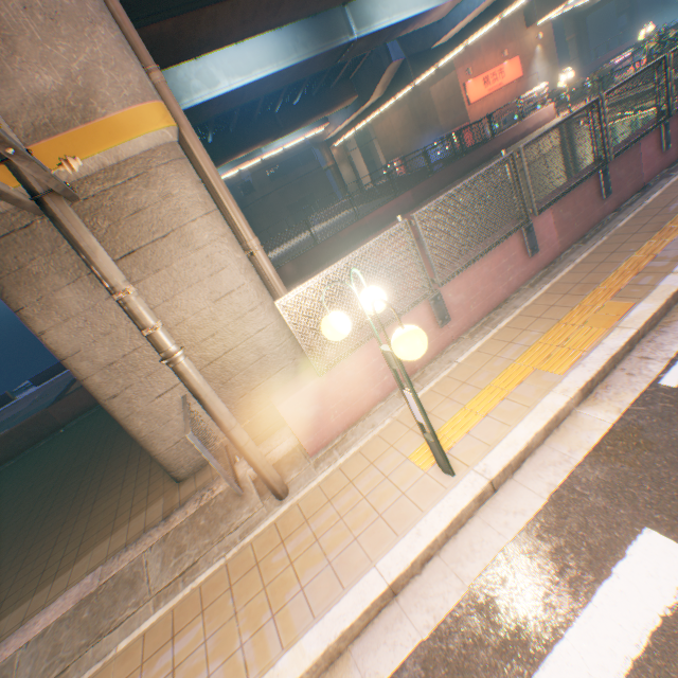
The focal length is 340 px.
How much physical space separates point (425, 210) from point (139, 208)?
402cm

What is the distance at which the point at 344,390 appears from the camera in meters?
4.96

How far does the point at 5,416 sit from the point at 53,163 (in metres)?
27.5

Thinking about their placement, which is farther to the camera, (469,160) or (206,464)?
(469,160)

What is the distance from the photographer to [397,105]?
107 ft

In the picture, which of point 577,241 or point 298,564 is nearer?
point 298,564

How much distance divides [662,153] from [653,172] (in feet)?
1.65

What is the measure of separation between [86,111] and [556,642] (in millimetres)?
7128

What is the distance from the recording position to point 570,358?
14.0 feet

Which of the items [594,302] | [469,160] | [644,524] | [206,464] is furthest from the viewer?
[469,160]

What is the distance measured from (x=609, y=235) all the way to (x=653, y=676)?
263 inches

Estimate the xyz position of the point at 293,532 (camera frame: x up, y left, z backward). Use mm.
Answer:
(-2268, 528, -3977)

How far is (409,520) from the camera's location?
3434mm

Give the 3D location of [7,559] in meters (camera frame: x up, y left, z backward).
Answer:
(-4.04, 6.05, -6.20)

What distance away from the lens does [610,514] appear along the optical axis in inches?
113

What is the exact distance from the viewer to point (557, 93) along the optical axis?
25.6 metres

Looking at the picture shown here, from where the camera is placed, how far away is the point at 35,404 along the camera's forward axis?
842 inches

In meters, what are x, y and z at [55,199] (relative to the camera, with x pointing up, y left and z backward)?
(1.22, 2.48, -2.97)

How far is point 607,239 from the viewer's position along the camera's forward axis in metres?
6.29

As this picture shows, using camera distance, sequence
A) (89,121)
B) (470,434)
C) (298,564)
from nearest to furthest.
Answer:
(298,564) < (470,434) < (89,121)

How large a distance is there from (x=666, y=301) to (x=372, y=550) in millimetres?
4781

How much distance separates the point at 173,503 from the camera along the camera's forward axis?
208 inches

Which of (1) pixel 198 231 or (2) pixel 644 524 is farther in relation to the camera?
(1) pixel 198 231
